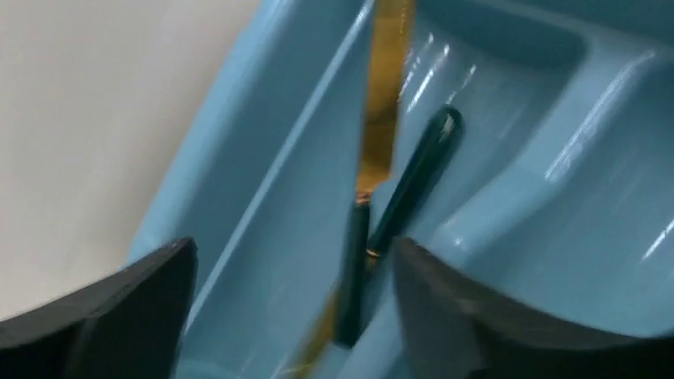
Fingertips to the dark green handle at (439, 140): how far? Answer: approx. 10.1 cm
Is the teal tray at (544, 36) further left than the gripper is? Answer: no
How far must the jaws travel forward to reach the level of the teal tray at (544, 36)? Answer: approx. 6.7 cm
